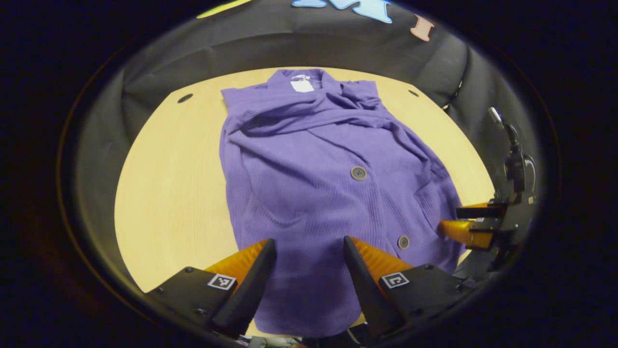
For this photo, is the purple ribbed cardigan near (x=309, y=193) or the white label near (x=302, y=85) closer to the camera?
The purple ribbed cardigan is closest.
Depth to the point at (x=285, y=218), please.
I'd say 16 centimeters.
Which is further into the scene, the point at (x=423, y=239) or the point at (x=393, y=131)?
The point at (x=393, y=131).
